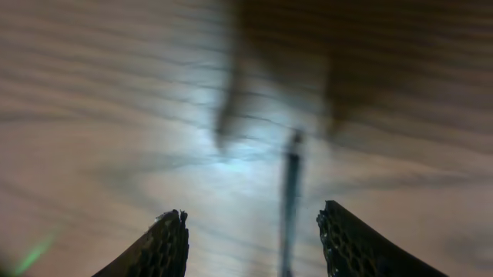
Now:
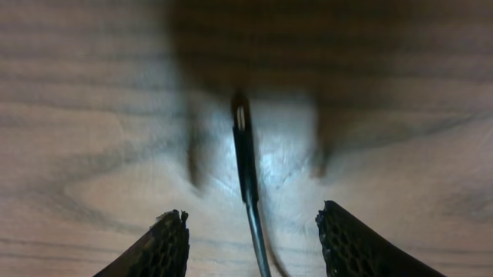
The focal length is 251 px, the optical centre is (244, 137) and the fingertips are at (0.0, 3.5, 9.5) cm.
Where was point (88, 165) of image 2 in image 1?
[154, 161]
